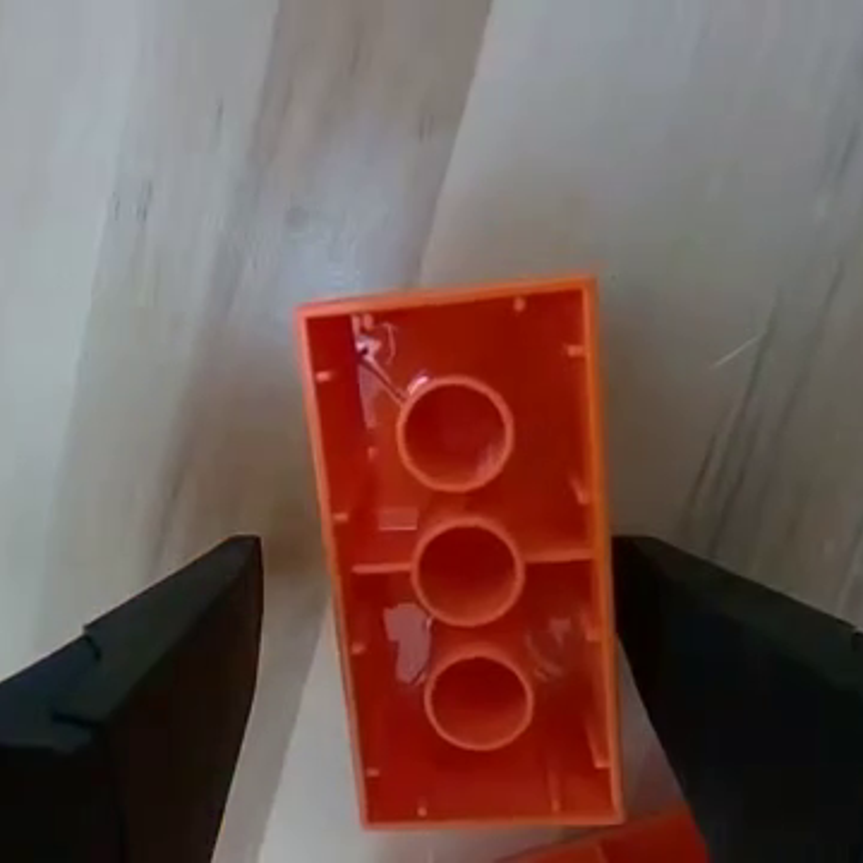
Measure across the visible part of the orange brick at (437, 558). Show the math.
Physical size: about 3.0 cm
Edge pixels: (330, 565), (608, 549)
Apparent size = sqrt((608 - 330)^2 + (565 - 549)^2) = 278 px
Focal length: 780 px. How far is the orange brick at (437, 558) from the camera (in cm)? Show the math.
Depth = focal length * physical size / apparent size = 780 * 3.0 / 278 = 8.4 cm
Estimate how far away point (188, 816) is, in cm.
7.6
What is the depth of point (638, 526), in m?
0.10
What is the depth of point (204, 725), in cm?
8.0
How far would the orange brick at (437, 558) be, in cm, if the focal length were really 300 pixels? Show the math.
Depth = focal length * physical size / apparent size = 300 * 3.0 / 278 = 3.2 cm
